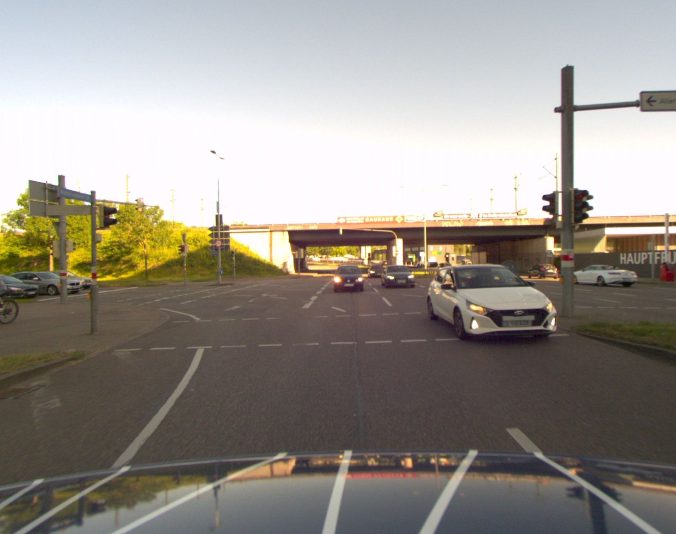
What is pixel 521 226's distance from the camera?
49.6 metres

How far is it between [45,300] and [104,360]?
715 inches

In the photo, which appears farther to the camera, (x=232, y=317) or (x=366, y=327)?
(x=232, y=317)

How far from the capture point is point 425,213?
4935 centimetres

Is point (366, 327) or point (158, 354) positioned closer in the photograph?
point (158, 354)

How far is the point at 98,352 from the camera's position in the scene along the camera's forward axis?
7895mm

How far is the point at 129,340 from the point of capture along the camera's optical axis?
9216 millimetres

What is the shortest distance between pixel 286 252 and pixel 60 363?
152 ft

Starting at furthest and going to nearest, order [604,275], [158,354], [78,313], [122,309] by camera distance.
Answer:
[604,275] → [122,309] → [78,313] → [158,354]

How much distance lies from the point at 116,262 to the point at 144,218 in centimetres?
1416

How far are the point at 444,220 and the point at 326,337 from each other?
43767 mm

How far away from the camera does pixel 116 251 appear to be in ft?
163

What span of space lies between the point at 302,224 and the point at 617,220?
4097 centimetres

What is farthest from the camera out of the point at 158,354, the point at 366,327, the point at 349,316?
the point at 349,316

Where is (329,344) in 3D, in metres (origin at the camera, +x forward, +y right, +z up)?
(7.79, -0.17, -1.61)

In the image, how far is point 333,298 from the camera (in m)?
17.8

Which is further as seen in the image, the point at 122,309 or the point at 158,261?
the point at 158,261

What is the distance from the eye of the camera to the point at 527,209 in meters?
47.2

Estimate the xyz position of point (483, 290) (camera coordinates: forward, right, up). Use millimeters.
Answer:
(8041, 3220, -508)

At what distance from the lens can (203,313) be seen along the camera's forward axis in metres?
14.1

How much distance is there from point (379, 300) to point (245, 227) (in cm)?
4084

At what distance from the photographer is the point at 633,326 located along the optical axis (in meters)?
7.21

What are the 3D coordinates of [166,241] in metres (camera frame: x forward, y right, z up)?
(40.34, -18.39, 2.80)
